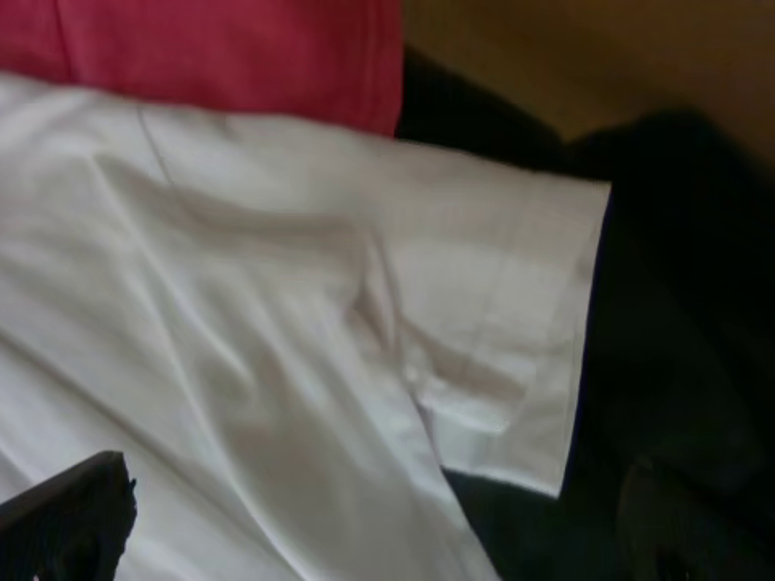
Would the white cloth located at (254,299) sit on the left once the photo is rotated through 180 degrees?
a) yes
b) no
b)

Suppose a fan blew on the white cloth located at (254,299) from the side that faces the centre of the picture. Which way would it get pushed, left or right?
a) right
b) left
b)

